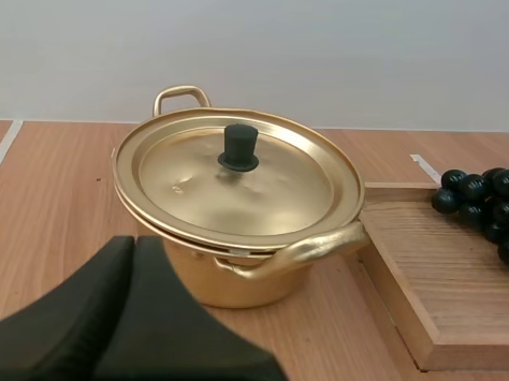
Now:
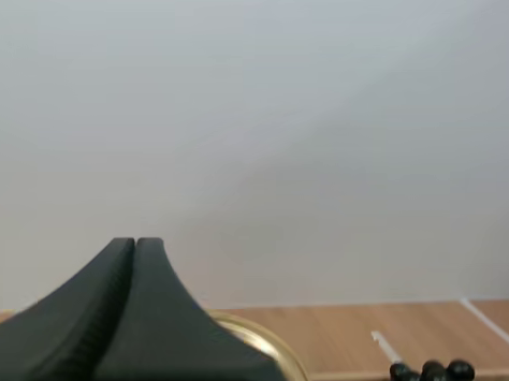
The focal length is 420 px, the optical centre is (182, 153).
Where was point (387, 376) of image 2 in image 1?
[436, 186]
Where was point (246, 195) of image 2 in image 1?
out of view
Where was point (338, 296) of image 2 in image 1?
[375, 120]
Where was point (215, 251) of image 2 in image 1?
[238, 56]
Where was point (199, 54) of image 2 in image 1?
out of view
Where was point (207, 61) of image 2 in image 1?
out of view
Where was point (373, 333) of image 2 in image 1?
[412, 155]
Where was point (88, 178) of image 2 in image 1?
out of view
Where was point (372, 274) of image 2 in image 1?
[418, 95]
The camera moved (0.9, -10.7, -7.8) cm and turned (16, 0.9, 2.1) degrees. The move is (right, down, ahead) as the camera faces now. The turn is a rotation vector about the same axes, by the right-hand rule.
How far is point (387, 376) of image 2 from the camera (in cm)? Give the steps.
In image 1: (436, 186)
Lens distortion: small
With the camera's turn undone = (436, 186) rotated by (-16, -0.9, -2.1) degrees = (445, 299)
Shift in y = 299 - 376 = -77 px
Pixels from centre = 299 - 153 = 146 px
Depth = (focal length * move down - pixels from centre * move ahead) / shift = (420 * (-10.7) - 146 * (-7.8)) / (-77) = (-4494 - (-1138.8)) / (-77) = -3355.2 / (-77) = 43.6 cm
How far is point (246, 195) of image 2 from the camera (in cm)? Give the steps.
In image 1: out of view, so can't triangulate
Depth ≈ 53.0 cm
